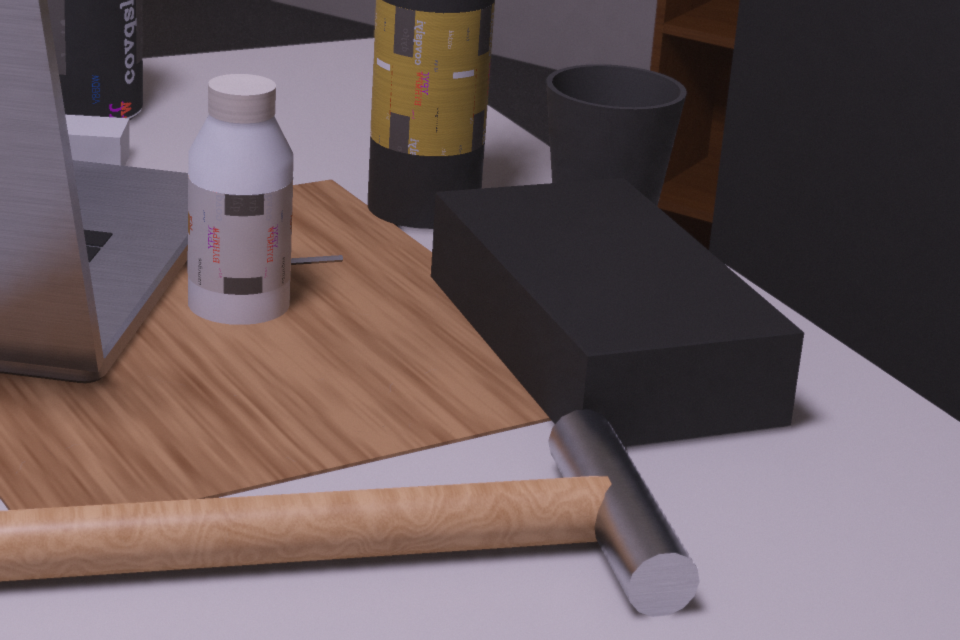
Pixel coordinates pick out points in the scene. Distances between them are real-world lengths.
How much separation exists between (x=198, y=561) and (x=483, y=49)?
380mm

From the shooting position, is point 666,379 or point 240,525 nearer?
point 240,525

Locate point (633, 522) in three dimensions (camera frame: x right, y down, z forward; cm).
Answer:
(5.6, 7.4, 72.3)

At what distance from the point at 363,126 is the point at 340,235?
0.567 ft

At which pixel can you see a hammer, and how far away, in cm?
(380, 524), 72.3 cm

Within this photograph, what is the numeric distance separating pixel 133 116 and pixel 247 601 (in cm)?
50.6

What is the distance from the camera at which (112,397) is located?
2.741 feet

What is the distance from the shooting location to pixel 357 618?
70.0 centimetres

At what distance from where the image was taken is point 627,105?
3.433ft

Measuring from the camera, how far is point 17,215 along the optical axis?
78.4cm

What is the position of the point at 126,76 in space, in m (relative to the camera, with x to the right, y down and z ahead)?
(-0.201, -0.139, 1.131)

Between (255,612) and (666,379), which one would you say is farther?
(666,379)

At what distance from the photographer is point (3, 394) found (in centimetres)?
83.2

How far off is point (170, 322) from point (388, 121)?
17.5 cm

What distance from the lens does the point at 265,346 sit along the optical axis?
0.889 metres

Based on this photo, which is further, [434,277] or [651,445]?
[434,277]

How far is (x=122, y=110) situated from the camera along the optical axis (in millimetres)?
1137

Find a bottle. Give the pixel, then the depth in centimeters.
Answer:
[240, 206], 88.3 centimeters

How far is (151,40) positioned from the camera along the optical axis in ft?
13.789
